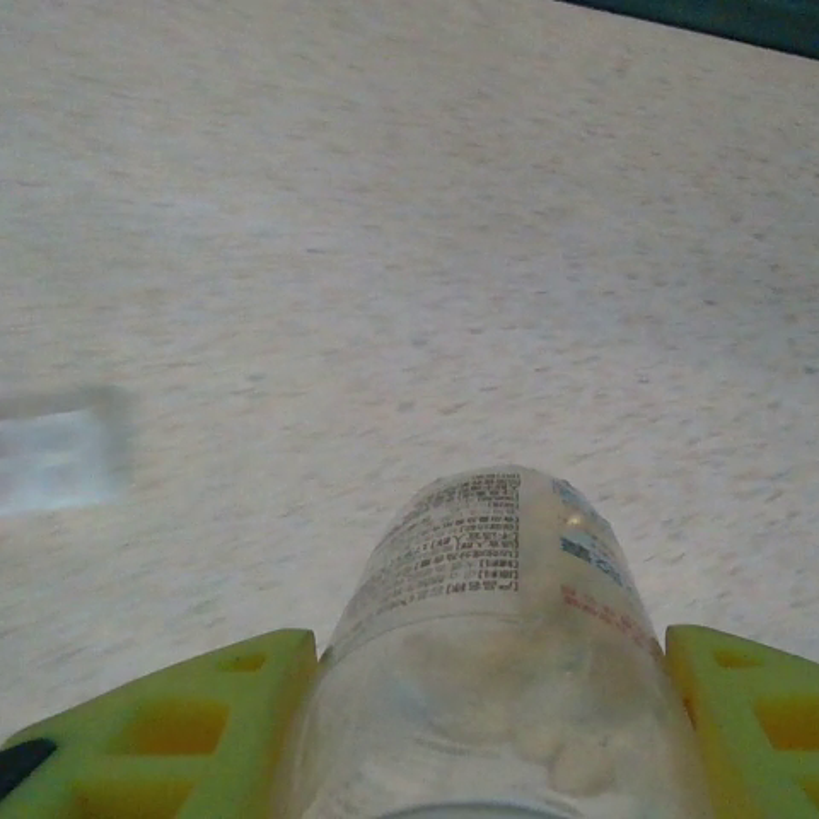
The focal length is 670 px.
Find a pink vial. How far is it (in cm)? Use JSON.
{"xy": [26, 464], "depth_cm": 29.8}
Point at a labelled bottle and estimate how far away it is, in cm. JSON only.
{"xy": [487, 632], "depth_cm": 7.3}
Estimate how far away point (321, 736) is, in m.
0.07
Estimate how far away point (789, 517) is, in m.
0.30
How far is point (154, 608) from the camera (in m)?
0.29
